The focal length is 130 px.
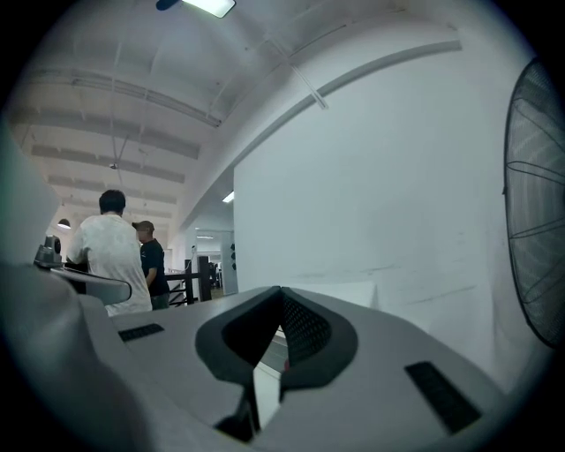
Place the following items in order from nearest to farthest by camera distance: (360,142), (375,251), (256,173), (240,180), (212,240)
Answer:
(375,251) < (360,142) < (256,173) < (240,180) < (212,240)

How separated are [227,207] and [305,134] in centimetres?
431.6

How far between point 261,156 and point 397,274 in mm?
1115

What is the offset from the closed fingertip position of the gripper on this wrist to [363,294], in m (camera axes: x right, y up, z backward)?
(0.214, -0.132, -0.188)

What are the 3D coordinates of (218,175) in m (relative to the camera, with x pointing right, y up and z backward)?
(-0.763, 0.564, -1.410)

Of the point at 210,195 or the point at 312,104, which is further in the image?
the point at 210,195

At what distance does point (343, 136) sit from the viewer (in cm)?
57.4

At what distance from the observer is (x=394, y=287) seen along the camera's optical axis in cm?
39.7

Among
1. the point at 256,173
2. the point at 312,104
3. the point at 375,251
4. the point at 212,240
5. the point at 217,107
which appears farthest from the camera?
the point at 212,240

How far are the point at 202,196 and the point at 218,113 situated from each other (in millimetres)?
1315

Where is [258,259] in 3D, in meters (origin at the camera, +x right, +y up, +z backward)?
(-0.179, -0.251, -0.893)

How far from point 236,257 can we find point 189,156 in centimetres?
271.3

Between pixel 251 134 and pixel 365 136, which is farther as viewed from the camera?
pixel 251 134

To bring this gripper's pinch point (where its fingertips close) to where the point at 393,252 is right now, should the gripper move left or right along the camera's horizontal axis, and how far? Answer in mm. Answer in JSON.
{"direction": "right", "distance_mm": 423}

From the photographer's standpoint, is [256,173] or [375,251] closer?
[375,251]

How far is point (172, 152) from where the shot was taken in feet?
6.83

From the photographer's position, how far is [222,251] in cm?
441.1

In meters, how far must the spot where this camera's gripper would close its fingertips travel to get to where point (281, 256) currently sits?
0.68

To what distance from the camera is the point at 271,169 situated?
89.5 cm

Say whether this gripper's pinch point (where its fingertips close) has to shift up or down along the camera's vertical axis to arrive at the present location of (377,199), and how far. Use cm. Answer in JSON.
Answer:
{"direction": "up", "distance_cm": 14.9}

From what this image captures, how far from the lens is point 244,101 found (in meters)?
1.33

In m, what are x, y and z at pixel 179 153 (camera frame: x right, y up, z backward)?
(-2.191, 1.481, -2.178)

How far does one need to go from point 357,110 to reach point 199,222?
4.65 metres

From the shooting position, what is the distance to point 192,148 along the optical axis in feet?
7.78

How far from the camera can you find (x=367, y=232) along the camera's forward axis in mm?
489

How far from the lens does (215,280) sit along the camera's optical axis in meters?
4.48

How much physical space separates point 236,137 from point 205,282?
1989mm
